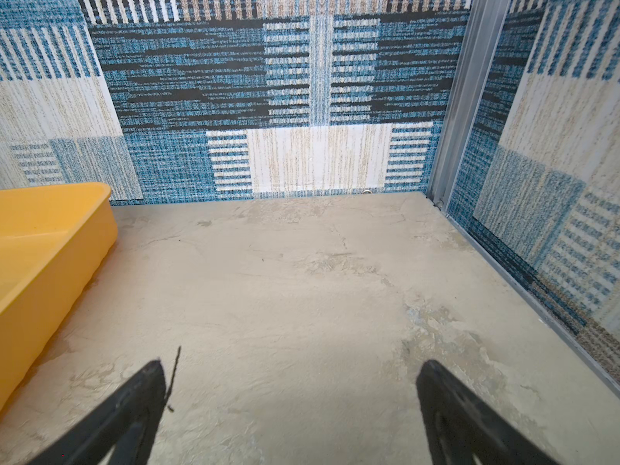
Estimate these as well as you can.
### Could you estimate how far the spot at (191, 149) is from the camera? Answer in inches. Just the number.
17.7

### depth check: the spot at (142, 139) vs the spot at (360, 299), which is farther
spot at (142, 139)

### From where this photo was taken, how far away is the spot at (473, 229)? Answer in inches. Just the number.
17.8

